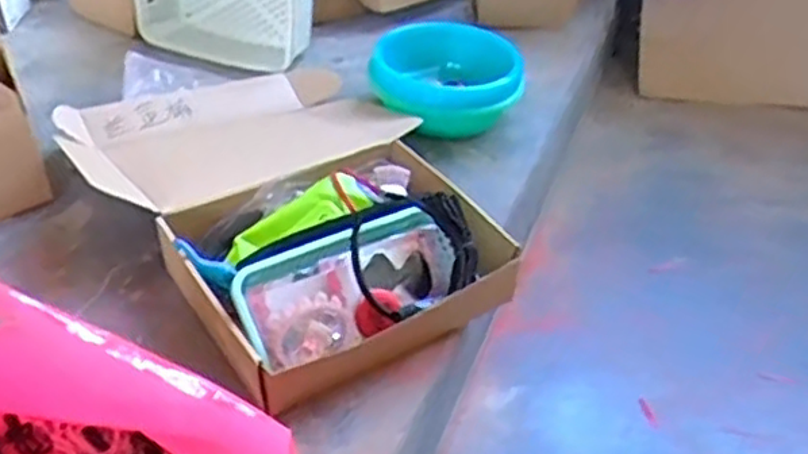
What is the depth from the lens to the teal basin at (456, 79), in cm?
127.3
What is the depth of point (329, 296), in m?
0.833
